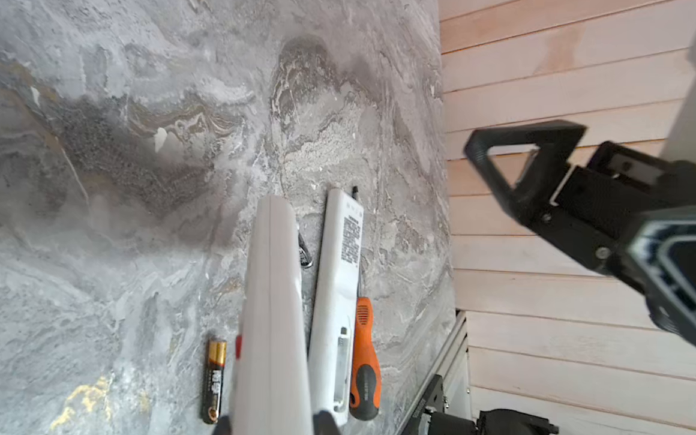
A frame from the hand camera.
Taking the surface at (11, 396) as the reference, the surface at (466, 387) is farther away by 0.704 meters.
Between the surface at (276, 186) and the surface at (505, 324), the one more in the foreground is the surface at (276, 186).
The real-world distance between the surface at (466, 387) and the surface at (505, 324) is approximately 0.136 meters.
The surface at (521, 86) is at a depth of 0.761 meters.
In camera coordinates, the surface at (287, 75) has a depth of 0.305 meters.
Measured in 3D, the distance from the surface at (11, 396) to the surface at (276, 186) is 0.192 meters.
